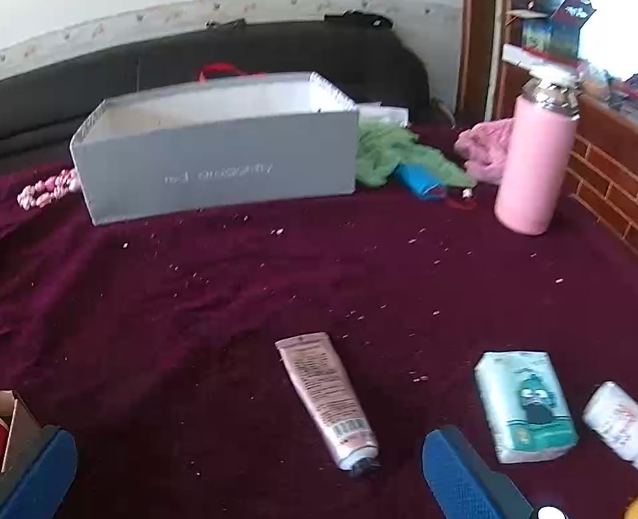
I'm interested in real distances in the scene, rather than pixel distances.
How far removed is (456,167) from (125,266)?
408 mm

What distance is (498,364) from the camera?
0.810 ft

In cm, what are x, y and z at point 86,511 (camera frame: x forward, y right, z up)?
(16.3, -12.3, -13.6)

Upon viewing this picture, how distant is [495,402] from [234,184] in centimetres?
30.8

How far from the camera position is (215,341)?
272 millimetres

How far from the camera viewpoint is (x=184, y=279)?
325mm

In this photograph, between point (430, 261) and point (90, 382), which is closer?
point (90, 382)

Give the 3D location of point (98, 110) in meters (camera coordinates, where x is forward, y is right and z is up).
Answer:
(0.437, -0.267, 0.198)

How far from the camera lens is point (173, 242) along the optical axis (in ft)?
1.199

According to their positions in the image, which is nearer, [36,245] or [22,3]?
[36,245]

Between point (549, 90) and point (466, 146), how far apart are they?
0.678 feet

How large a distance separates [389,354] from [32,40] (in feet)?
5.564

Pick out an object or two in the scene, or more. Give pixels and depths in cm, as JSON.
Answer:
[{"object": "maroon cloth", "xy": [245, 296], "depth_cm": 31.1}, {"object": "grey box", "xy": [218, 163], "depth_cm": 38.4}, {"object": "pink tube", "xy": [325, 400], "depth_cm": 22.6}]

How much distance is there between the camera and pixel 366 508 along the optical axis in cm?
18.4

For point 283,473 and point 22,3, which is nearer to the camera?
point 283,473

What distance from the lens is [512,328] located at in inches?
11.78

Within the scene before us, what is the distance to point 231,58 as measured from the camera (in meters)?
1.257

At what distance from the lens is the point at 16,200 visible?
0.448 m
